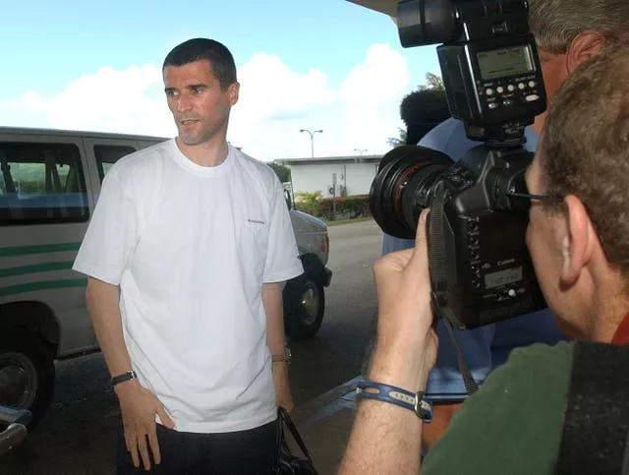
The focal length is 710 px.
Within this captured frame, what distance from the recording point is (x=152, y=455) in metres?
2.35

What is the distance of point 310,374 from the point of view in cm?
706

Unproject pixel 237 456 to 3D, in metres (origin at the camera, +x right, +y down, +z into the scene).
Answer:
(-0.26, 0.75, 2.41)

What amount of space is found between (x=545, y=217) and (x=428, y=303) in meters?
0.30

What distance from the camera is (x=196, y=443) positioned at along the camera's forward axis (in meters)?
2.37

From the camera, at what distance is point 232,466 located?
2408 millimetres

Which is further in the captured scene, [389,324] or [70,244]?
[70,244]

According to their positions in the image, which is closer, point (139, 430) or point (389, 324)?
point (389, 324)

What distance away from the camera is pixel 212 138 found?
8.23 ft

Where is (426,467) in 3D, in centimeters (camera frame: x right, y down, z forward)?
(14, 28, 86)

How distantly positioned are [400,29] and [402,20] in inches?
0.8

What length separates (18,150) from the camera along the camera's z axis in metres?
5.76

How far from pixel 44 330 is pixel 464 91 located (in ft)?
17.0

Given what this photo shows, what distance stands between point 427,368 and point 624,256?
1.68ft

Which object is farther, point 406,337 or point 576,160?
point 406,337

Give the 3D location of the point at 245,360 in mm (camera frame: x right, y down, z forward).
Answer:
(-236, 418, 2410)

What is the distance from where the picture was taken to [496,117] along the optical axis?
4.57ft

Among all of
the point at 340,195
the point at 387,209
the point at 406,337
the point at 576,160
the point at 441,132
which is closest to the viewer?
the point at 576,160

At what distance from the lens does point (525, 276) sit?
53.9 inches

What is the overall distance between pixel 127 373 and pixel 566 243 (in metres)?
1.71

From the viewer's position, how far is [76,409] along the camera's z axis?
624 cm

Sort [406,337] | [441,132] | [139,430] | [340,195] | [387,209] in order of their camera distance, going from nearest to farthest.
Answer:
1. [406,337]
2. [387,209]
3. [441,132]
4. [139,430]
5. [340,195]

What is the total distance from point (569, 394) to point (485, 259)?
0.54 metres
